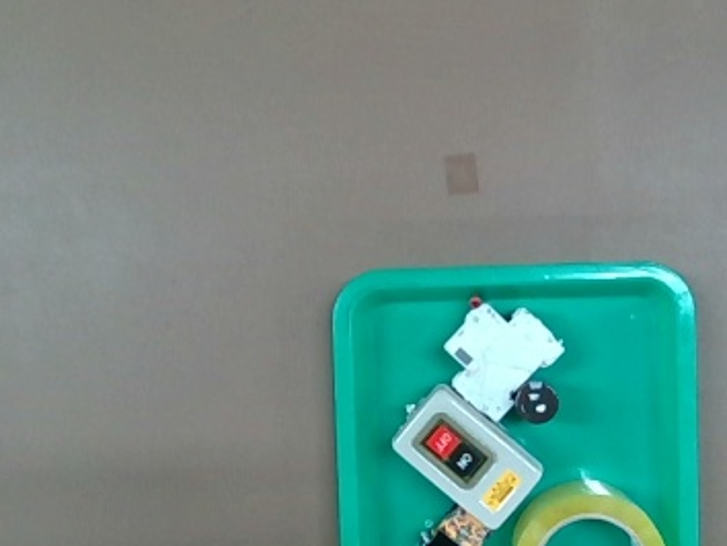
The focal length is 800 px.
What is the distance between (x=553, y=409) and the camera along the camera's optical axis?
0.539 metres

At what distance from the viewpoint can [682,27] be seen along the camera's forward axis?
58.9 centimetres

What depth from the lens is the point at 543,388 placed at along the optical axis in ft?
1.773

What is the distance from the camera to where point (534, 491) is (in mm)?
584

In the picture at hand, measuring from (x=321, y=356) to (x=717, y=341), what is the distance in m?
0.301

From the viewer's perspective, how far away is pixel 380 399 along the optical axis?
599 mm

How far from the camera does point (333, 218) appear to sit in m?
0.617

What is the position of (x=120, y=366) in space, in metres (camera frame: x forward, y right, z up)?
(0.634, -0.186, -0.073)

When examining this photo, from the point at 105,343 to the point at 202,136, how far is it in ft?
0.575

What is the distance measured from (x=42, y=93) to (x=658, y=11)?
0.469 meters

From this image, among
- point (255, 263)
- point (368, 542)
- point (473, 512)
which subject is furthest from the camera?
point (255, 263)

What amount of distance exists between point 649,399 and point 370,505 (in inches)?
8.89

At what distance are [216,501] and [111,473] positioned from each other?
8.5cm

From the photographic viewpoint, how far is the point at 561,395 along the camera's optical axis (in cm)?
58.6

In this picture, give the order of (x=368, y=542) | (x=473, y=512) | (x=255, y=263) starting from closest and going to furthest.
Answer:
(x=473, y=512) → (x=368, y=542) → (x=255, y=263)

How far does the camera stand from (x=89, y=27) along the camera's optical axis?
2.129 feet

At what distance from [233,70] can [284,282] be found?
0.537 feet

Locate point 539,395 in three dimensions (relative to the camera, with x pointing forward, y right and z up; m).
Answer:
(0.542, 0.123, -0.085)

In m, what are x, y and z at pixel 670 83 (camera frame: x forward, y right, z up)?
(0.588, 0.229, 0.142)

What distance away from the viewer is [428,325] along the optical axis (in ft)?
1.960

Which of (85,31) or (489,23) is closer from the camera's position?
(489,23)

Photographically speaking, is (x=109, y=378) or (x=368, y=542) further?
(x=109, y=378)

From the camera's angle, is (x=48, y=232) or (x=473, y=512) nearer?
(x=473, y=512)
